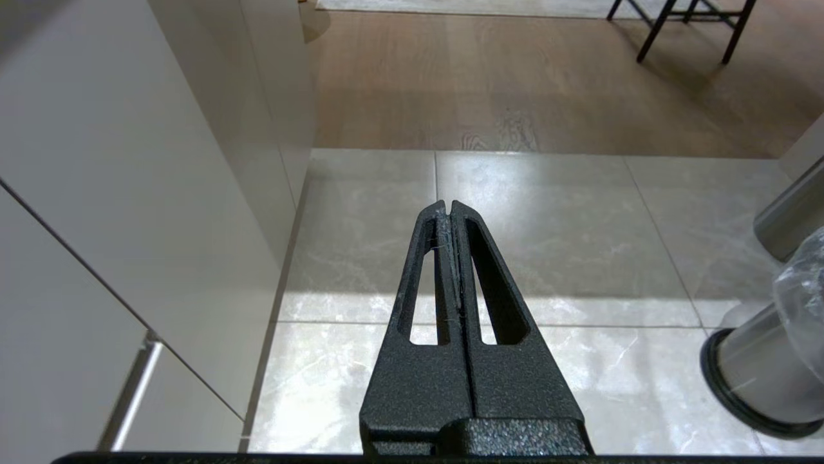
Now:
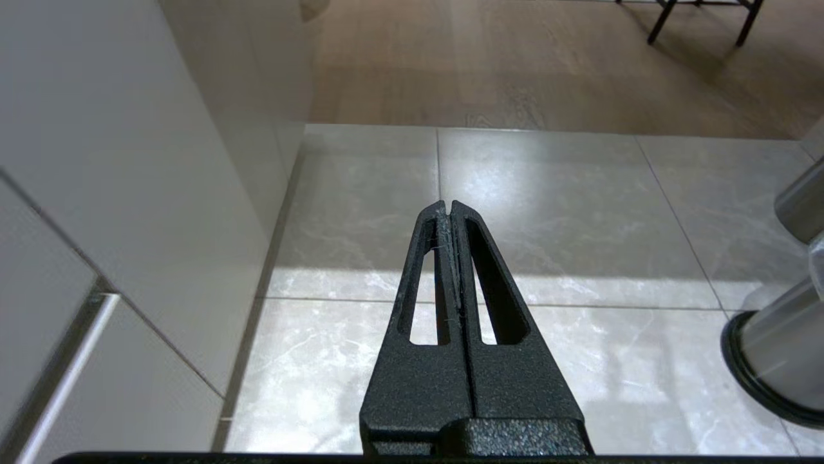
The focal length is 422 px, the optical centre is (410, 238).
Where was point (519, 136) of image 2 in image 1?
[513, 158]
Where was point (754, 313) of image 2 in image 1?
[732, 330]
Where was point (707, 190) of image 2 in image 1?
[690, 210]
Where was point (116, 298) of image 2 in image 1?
[160, 345]
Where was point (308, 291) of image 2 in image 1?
[316, 315]
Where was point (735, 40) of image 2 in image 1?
[721, 58]
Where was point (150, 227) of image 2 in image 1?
[185, 280]
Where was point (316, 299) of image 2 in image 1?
[324, 323]
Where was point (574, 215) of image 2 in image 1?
[565, 237]
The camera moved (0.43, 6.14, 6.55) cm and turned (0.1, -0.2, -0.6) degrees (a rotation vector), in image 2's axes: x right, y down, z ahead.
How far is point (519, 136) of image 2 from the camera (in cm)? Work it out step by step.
Same point in image 1: (513, 158)
Lens distortion: small
With the camera's turn undone = (513, 158) rotated by (-0.1, 0.2, 0.6) degrees = (515, 160)
Disparity in y = 160 - 136 = 24 px
Pixels from centre = 160 - 238 = -78 px
Depth = (focal length · move down - pixels from centre · move ahead) / disparity = (422 · 6.14 - (-78) · 6.55) / 24 = (2591.08 - (-510.9)) / 24 = 3101.98 / 24 = 129.2 cm
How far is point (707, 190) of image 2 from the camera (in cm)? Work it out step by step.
Same point in image 1: (690, 210)
Lens distortion: small
With the camera's turn undone = (690, 210) rotated by (-0.1, 0.2, 0.6) degrees = (692, 214)
Disparity in y = 214 - 190 = 24 px
Pixels from centre = 214 - 238 = -24 px
Depth = (focal length · move down - pixels from centre · move ahead) / disparity = (422 · 6.14 - (-24) · 6.55) / 24 = (2591.08 - (-157.2)) / 24 = 2748.28 / 24 = 114.5 cm
